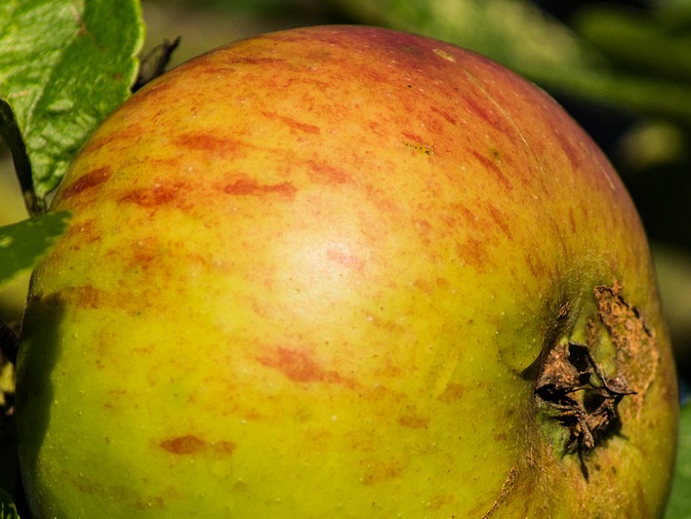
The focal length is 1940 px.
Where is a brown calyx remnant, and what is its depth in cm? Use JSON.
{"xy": [587, 380], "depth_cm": 21.5}
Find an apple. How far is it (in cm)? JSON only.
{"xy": [348, 378], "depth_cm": 18.9}
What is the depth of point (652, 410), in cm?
22.3
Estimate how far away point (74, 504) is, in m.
0.196
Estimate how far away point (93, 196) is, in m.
0.200
